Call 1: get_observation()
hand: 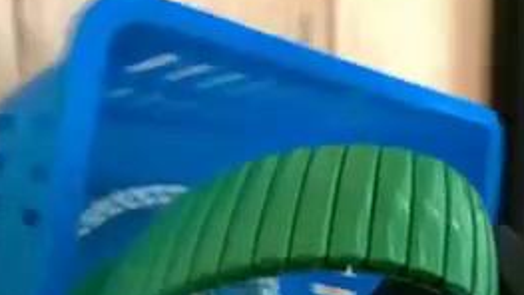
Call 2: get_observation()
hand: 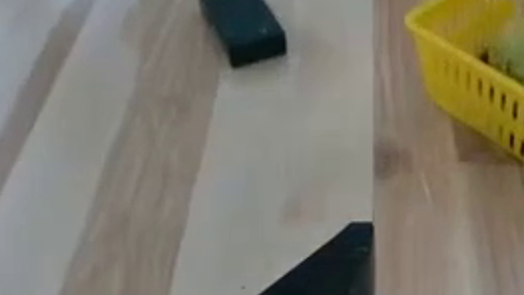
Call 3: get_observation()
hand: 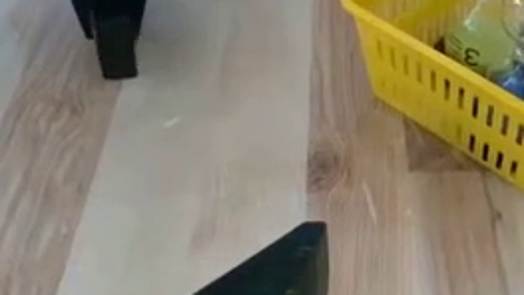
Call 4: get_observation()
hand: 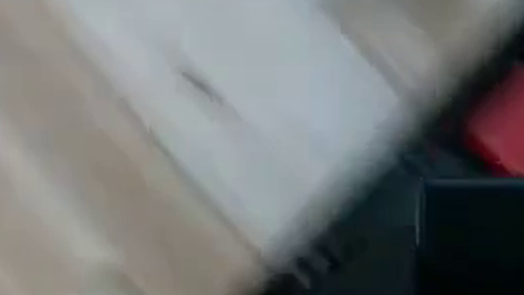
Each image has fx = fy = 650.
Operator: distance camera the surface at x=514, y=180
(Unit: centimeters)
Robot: around 8.4 cm
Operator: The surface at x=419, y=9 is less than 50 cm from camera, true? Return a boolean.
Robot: true
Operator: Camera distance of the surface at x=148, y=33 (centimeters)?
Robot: around 24.6 cm
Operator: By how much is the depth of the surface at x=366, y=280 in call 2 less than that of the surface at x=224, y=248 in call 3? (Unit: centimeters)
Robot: 16.9 cm
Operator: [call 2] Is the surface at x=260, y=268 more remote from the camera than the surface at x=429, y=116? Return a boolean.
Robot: false
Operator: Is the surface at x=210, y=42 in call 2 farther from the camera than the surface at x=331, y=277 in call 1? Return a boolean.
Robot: true
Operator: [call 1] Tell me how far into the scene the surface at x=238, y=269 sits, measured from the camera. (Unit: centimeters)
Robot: around 7.4 cm
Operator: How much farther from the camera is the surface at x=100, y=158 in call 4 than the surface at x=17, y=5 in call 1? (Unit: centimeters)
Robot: 9.4 cm
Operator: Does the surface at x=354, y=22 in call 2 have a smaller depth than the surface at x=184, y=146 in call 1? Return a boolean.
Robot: false
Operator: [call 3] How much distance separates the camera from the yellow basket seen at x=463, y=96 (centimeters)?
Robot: around 25.0 cm
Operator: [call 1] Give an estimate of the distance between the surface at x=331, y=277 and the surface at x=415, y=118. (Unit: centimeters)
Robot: around 6.1 cm
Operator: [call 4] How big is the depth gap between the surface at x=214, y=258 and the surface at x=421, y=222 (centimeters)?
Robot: around 14.3 cm
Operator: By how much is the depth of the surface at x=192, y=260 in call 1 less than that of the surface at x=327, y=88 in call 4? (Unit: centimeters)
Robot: 16.3 cm
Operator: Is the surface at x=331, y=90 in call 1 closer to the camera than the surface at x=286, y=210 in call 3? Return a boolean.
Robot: true
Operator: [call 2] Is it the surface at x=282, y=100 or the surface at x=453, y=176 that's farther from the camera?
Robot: the surface at x=282, y=100
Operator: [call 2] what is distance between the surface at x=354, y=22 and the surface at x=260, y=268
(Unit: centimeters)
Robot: around 18.3 cm
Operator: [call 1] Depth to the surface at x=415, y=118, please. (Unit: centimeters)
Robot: around 14.9 cm
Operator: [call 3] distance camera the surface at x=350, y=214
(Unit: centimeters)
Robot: around 26.1 cm
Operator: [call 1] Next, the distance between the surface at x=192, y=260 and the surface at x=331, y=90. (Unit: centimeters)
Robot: around 6.1 cm
